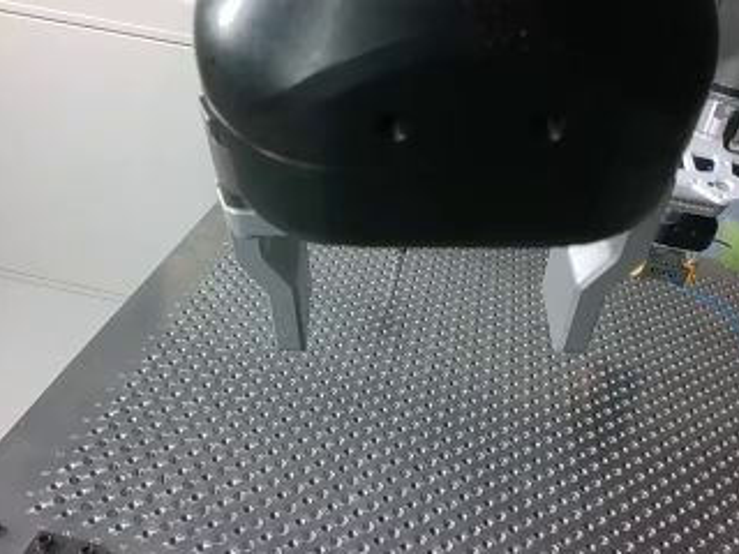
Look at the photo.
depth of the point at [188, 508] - 0.514 m
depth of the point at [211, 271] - 0.790 m
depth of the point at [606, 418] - 0.666 m
